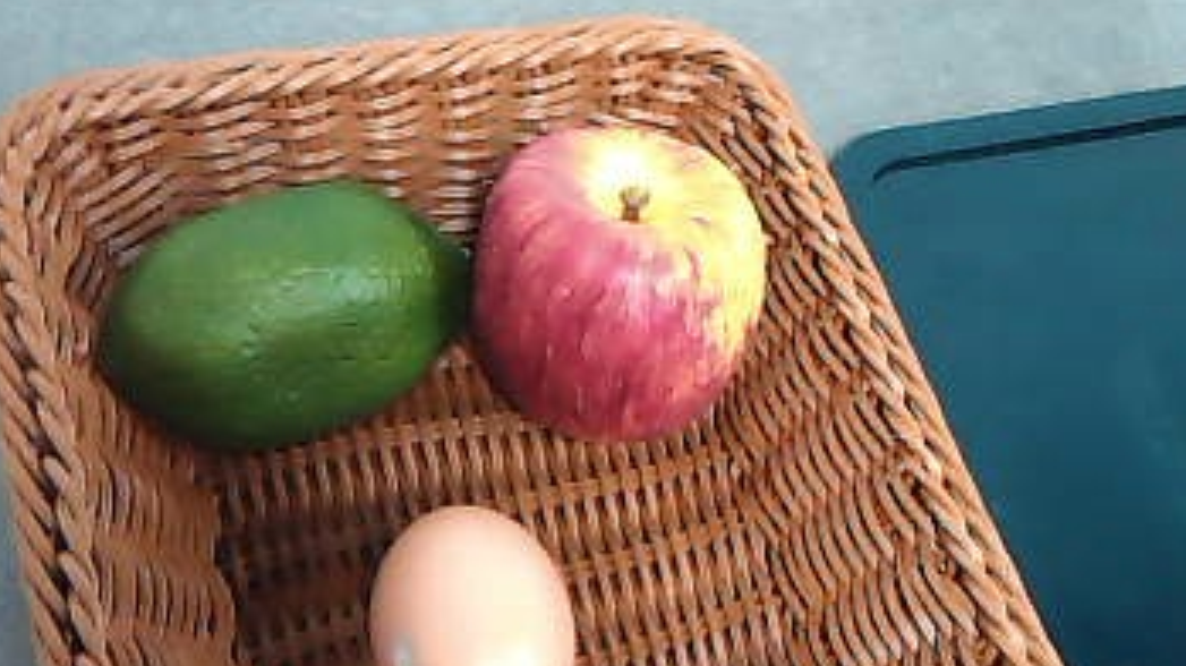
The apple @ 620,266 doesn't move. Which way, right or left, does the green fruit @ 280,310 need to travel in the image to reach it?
Right.
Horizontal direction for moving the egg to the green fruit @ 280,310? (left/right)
Left.
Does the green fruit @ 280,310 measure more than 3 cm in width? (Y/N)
Y.
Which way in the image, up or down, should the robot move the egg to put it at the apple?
Up.
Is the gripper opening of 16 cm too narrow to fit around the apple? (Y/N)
N.
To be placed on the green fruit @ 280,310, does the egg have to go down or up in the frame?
Up.
